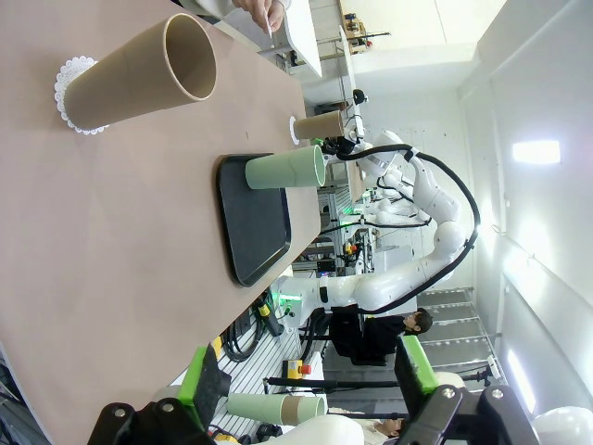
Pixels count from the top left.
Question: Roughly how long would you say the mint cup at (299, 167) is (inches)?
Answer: 6.6 inches

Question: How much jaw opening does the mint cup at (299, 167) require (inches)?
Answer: 2.8 inches

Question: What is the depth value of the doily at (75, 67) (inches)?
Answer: 11.6 inches

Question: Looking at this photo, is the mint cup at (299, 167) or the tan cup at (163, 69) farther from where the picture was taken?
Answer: the mint cup

